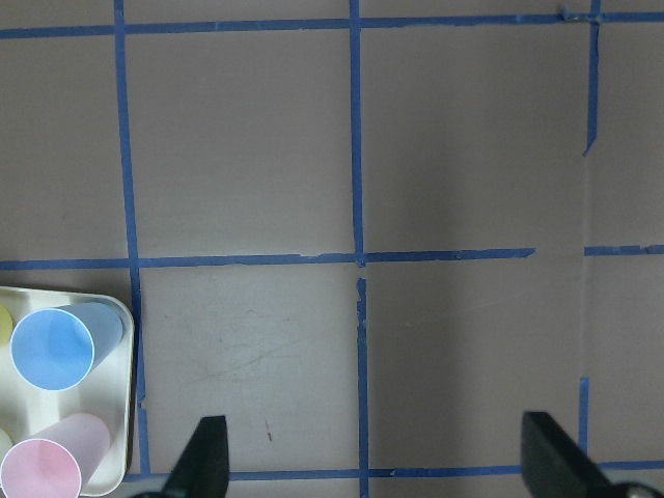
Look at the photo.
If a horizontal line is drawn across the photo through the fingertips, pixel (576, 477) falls below it.
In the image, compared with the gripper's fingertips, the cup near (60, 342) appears higher.
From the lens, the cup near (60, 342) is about 484 millimeters away.
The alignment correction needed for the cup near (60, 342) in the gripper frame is 291 millimeters to the left and 72 millimeters down.
